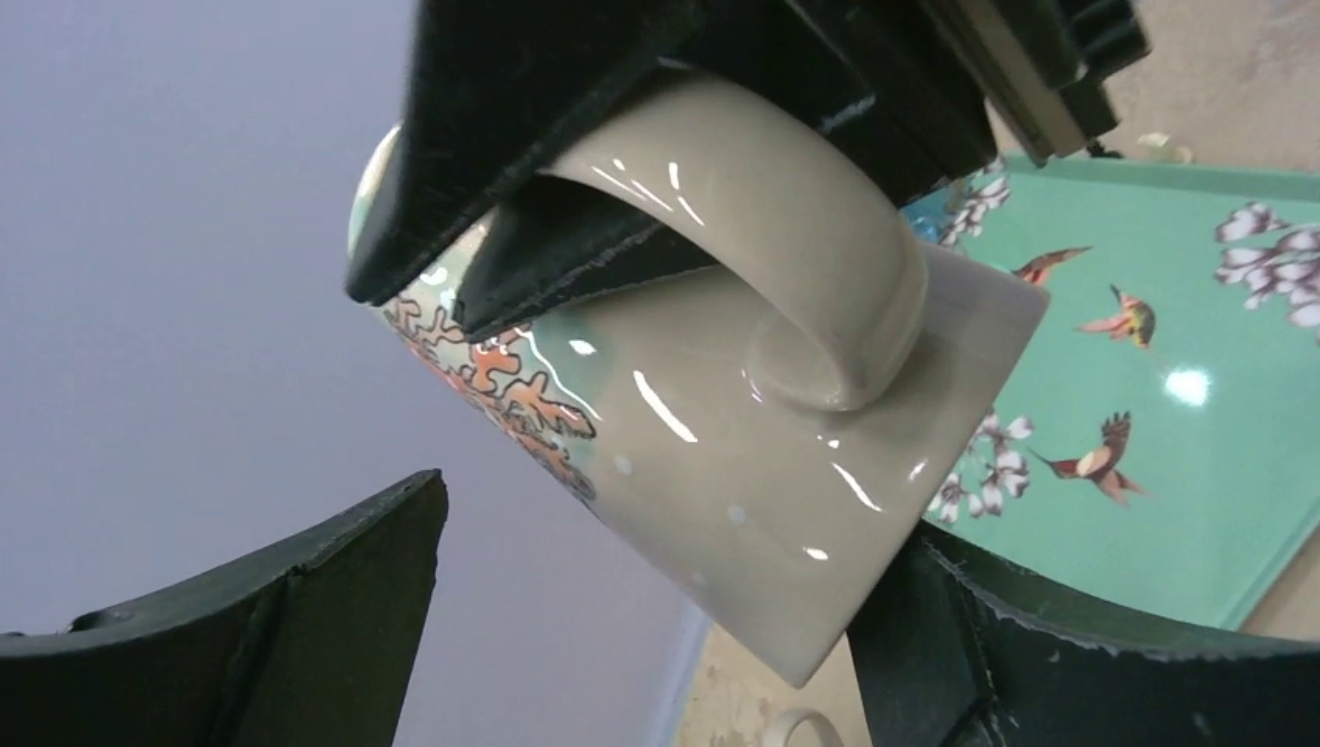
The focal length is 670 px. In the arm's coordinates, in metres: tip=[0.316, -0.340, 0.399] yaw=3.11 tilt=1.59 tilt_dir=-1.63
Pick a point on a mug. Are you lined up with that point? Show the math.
Mug: at (701, 452)
Going straight down, the gripper lands: below the image
Offset right in the image ≈ 0.041 m
Offset up in the image ≈ -0.022 m, after correcting for the viewing angle (in raw pixels, the point is above the landing spot)
Image right, in the arm's axes = (cos(yaw), sin(yaw)) = (cos(3.11), sin(3.11)) = (-1.000, 0.032)
Image up, in the arm's axes = (-sin(yaw), cos(yaw)) = (-0.032, -1.000)
Move = offset right × image right + offset up × image up = 0.041 × (-1.000, 0.032) + (-0.022) × (-0.032, -1.000) = (-0.040, 0.023) m
Target = tip + move = (0.316, -0.340) + (-0.040, 0.023) = (0.276, -0.317) m
Distance to move = √((-0.040)² + 0.023²) = 0.046 m
Lined up (within 0.02 m)? 0.046 ≥ 0.02, so no
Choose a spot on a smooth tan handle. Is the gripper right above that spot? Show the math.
Smooth tan handle: at (780, 204)
Going straight down, the gripper lands: below the image
Offset right in the image ≈ 0.080 m
Offset up in the image ≈ -0.022 m, after correcting for the viewing angle (in raw pixels, the point is above the landing spot)
Image right, in the arm's axes = (cos(yaw), sin(yaw)) = (cos(3.11), sin(3.11)) = (-1.000, 0.032)
Image up, in the arm's axes = (-sin(yaw), cos(yaw)) = (-0.032, -1.000)
Move = offset right × image right + offset up × image up = 0.080 × (-1.000, 0.032) + (-0.022) × (-0.032, -1.000) = (-0.079, 0.025) m
Target = tip + move = (0.316, -0.340) + (-0.079, 0.025) = (0.237, -0.315) m
Distance to move = √((-0.079)² + 0.025²) = 0.083 m
Lined up (within 0.02 m)? 0.083 ≥ 0.02, so no
